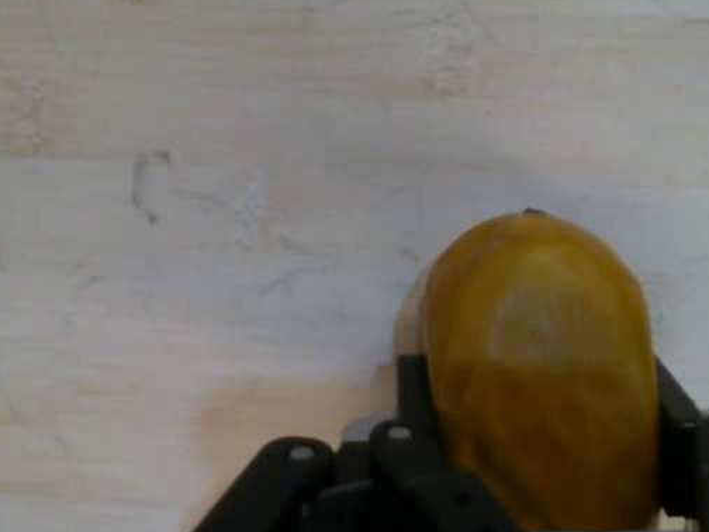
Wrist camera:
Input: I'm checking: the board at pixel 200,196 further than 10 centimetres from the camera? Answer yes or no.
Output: Yes
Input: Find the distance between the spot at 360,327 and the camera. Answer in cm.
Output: The spot at 360,327 sits about 24.8 centimetres away.
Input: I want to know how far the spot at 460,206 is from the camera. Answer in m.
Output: Roughly 0.250 metres.
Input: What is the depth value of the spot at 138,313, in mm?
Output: Its depth is about 256 millimetres.
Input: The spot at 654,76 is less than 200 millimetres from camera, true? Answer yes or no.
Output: No
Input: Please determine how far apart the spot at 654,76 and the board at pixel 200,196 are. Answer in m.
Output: approx 0.140 metres
